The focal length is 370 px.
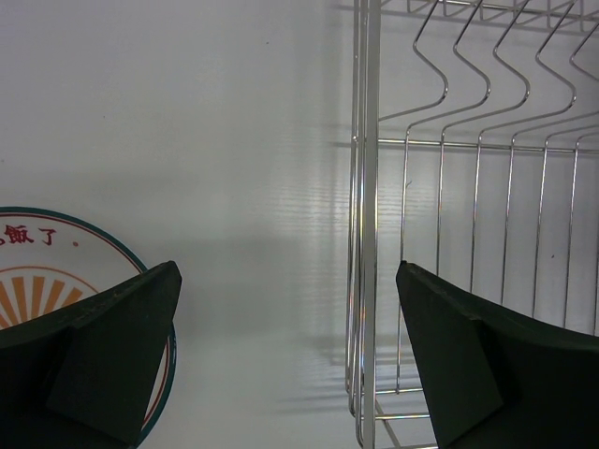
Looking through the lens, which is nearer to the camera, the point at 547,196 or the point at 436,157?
the point at 436,157

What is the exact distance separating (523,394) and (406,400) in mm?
277

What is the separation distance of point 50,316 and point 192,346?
20.0 cm

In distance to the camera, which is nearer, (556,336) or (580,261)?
(556,336)

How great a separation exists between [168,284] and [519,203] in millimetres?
306

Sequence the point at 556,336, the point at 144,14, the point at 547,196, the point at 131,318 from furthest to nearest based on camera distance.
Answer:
the point at 547,196 > the point at 144,14 > the point at 131,318 > the point at 556,336

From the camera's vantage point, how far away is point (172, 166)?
268 millimetres

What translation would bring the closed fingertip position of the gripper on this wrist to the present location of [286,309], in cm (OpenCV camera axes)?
(-0.6, 4.8, 13.9)

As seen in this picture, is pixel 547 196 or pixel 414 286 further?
pixel 547 196

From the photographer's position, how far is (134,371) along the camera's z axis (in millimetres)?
107

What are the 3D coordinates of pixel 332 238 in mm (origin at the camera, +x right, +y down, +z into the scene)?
(24, 10, 291)

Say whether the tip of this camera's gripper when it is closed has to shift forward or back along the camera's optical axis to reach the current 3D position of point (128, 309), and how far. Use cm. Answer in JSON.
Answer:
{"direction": "back", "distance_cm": 4.5}

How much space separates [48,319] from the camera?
87mm

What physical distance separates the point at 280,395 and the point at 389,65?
0.277 m

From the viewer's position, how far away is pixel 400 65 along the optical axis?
29.4cm

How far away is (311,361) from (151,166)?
0.194m

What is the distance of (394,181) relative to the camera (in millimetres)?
298

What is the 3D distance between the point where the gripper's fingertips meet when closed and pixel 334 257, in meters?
0.147

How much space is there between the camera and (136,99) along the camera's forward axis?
0.859ft

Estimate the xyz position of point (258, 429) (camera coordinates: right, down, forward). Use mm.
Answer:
(-35, 163, 289)

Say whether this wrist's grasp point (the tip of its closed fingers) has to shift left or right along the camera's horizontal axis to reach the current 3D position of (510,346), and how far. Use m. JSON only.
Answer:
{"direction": "right", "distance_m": 0.046}

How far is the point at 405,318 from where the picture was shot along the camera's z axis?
5.37 inches

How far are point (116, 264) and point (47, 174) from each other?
7.9 centimetres

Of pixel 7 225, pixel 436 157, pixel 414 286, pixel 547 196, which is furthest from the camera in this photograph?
pixel 547 196

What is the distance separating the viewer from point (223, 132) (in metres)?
0.273

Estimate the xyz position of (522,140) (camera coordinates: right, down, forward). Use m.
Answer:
(0.191, -0.073, 0.317)

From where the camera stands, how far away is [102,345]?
0.296 ft
